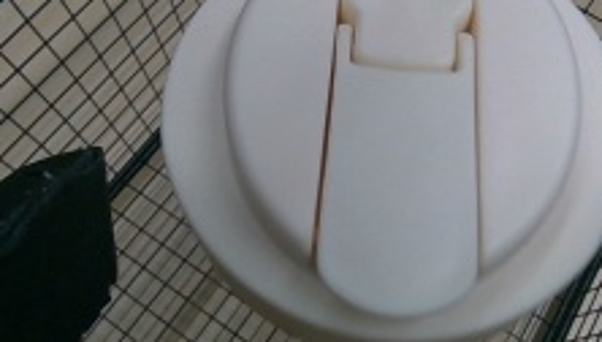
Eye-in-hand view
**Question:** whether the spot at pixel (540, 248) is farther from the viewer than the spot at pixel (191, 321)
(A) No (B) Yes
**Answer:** (A) No

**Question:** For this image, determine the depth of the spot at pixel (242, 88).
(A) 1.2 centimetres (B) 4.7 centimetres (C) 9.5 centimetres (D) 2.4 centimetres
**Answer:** (C) 9.5 centimetres

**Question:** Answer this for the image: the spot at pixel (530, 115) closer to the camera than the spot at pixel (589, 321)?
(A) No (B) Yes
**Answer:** (B) Yes

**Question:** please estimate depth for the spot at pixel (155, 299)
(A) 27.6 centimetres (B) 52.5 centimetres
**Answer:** (A) 27.6 centimetres

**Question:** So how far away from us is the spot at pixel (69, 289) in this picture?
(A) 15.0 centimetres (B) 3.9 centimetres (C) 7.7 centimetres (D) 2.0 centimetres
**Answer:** (C) 7.7 centimetres

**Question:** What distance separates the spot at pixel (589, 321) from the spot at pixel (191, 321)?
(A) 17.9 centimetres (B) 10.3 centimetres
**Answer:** (A) 17.9 centimetres

